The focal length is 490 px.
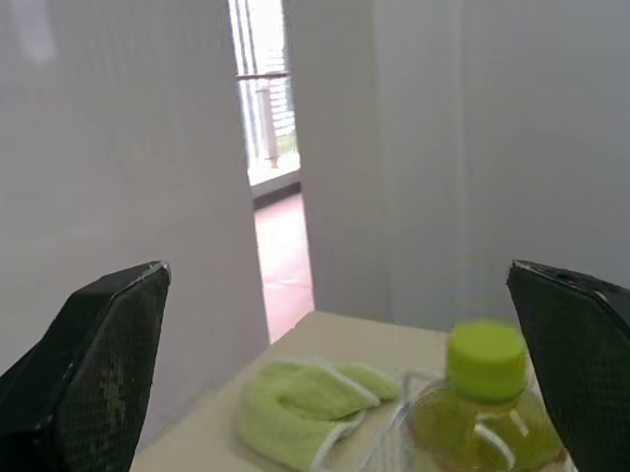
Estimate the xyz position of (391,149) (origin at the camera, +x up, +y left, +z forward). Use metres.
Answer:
(0.159, -0.140, 0.901)

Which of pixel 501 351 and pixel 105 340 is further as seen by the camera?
pixel 501 351

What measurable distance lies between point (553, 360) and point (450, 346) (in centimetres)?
10.0

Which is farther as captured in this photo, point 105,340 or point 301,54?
point 301,54

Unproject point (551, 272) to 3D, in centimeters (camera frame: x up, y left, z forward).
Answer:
(-0.7, -4.3, 9.0)

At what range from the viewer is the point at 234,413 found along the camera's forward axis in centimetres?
62.0

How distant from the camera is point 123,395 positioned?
0.07 meters

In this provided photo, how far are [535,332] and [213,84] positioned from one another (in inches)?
35.28

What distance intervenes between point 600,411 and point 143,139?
784 millimetres

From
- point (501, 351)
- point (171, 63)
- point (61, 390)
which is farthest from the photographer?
point (171, 63)

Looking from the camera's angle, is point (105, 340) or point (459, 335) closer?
point (105, 340)

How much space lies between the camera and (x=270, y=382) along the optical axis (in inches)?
24.16

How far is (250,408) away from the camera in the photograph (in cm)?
58.1

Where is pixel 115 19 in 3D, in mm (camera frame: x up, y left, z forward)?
(323, 296, 710)

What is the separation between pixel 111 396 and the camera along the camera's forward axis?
71 millimetres

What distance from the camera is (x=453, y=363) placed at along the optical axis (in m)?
0.18

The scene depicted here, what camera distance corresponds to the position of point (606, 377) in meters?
0.07

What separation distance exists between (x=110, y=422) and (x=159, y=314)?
2.9cm

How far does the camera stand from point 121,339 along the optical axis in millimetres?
75

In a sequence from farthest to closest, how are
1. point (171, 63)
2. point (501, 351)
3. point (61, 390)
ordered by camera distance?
point (171, 63) → point (501, 351) → point (61, 390)

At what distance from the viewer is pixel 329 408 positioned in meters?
0.57

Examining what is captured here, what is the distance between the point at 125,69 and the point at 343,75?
36.9 centimetres
